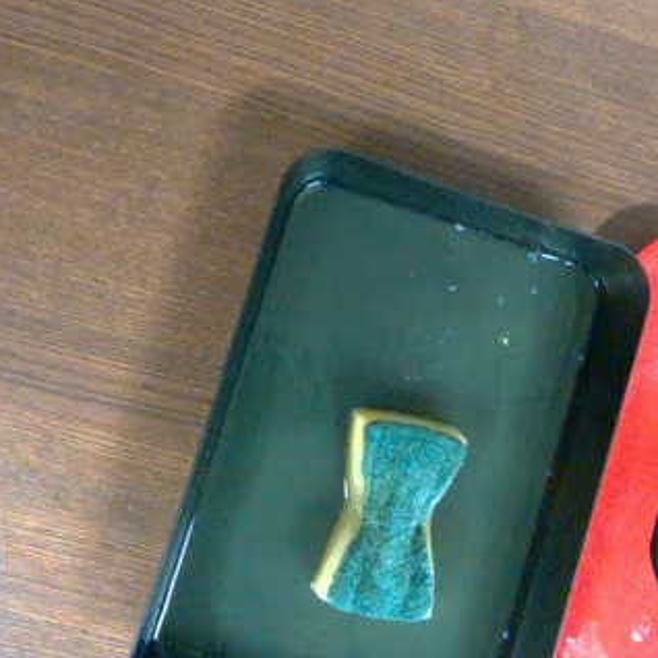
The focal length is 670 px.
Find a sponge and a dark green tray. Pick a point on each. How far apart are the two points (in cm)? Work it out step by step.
Sponge: pixel (406, 450), depth ≈ 31.8 cm
Dark green tray: pixel (439, 307), depth ≈ 35.1 cm
Gap across the image ≈ 7.0 cm
Depth gap = 35.1 - 31.8 = 3.3 cm
Distance = √(gap across the image² + depth gap²) = √(7.0² + 3.3²) = 7.7 cm
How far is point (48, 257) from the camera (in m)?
0.333
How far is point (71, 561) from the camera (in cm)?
32.5
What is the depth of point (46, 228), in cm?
33.4
